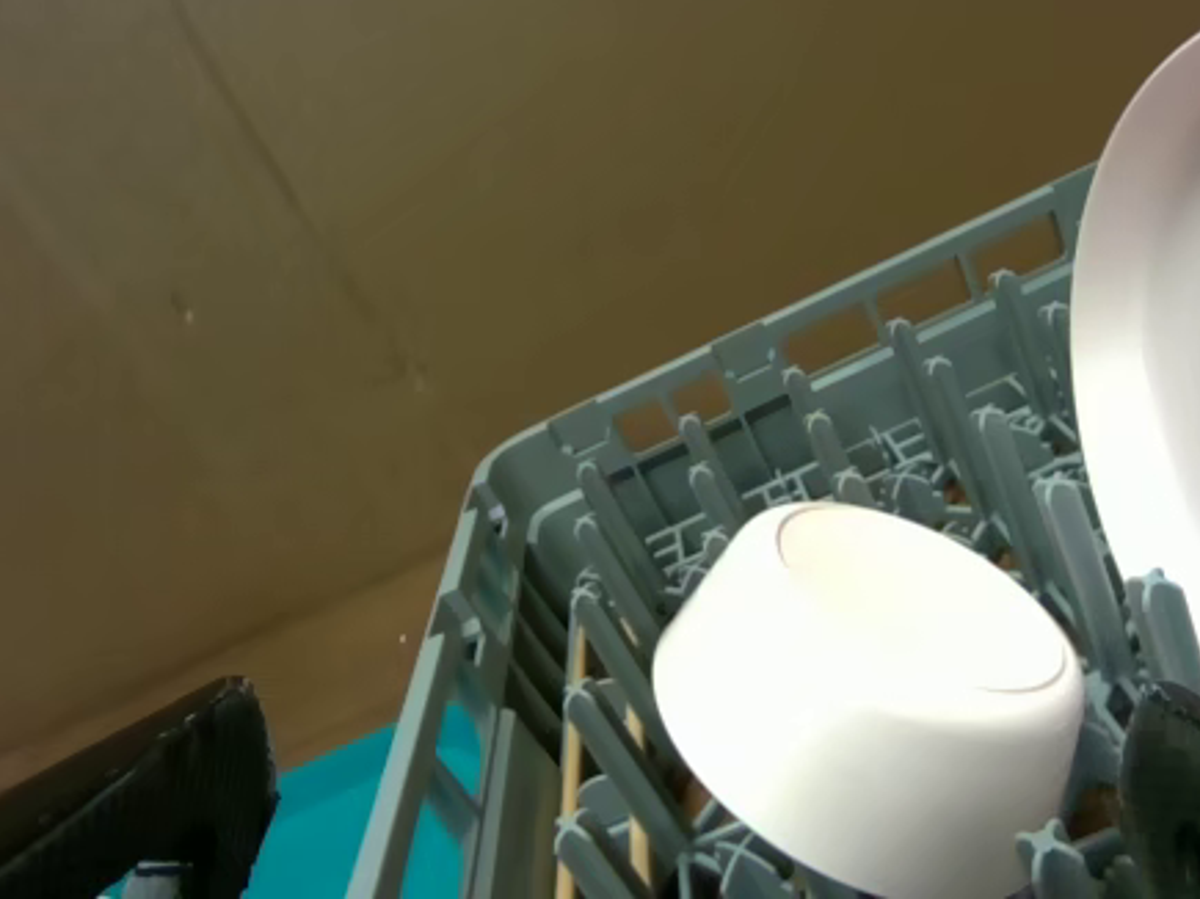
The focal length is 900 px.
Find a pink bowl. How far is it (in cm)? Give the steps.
Location: (867, 665)
Edges: (686, 606), (1061, 793)
Span in pixels = sqrt((1061 - 686)**2 + (793 - 606)**2) = 419 px
Actual span ~ 10.2 cm
Distance from the camera = focal length * actual span / span in pixels = 900 * 10.2 / 419 = 21.9 cm
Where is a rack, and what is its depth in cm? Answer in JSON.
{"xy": [644, 445], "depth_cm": 47.7}
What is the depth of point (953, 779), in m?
0.199
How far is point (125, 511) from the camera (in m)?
0.612
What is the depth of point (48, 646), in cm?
64.0
